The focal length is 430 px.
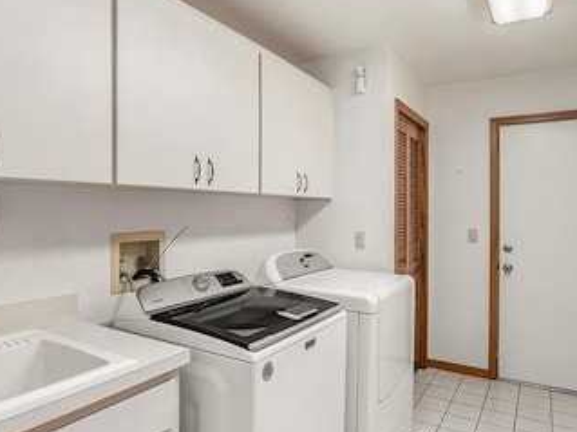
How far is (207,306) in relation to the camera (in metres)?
1.79

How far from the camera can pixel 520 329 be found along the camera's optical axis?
3.29 m

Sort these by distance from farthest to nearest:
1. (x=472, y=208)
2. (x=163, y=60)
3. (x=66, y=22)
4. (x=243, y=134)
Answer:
(x=472, y=208) → (x=243, y=134) → (x=163, y=60) → (x=66, y=22)

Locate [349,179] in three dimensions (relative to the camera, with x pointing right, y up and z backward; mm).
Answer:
(400, 232, -2742)

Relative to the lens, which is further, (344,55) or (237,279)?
(344,55)

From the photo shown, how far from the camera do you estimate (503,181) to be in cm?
334

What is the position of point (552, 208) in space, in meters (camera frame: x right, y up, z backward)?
(1.99, 0.05, -3.18)

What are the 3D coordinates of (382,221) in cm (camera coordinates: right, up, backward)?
(59, -3, -265)

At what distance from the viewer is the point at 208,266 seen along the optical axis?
2.23m

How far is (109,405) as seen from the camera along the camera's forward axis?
3.72ft

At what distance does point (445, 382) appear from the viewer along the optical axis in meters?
3.34

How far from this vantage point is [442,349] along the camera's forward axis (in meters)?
3.58

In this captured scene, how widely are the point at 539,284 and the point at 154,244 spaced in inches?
113

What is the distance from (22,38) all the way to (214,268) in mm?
1362

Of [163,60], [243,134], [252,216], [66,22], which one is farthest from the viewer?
[252,216]

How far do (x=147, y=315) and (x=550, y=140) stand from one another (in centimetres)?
310

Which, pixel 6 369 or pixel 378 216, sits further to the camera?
pixel 378 216

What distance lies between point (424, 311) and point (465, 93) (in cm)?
183

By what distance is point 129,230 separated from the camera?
6.08ft

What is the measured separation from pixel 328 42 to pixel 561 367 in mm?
2889

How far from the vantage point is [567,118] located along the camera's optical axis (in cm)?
310

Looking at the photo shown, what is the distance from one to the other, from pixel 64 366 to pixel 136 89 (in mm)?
936

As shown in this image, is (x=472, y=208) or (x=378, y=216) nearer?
(x=378, y=216)
